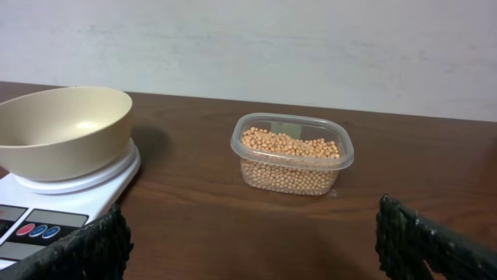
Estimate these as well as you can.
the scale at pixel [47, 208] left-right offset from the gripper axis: Left by 22.3 centimetres.
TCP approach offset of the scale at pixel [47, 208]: 14.8 centimetres.
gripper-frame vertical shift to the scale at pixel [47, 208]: Down by 11.6 centimetres.
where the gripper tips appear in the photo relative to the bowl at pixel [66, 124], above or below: Below.
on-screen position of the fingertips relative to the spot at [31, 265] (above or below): Above.
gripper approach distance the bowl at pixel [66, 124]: 27.3 centimetres.
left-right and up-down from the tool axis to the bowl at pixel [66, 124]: Left by 27.0 centimetres, then down by 6.5 centimetres.
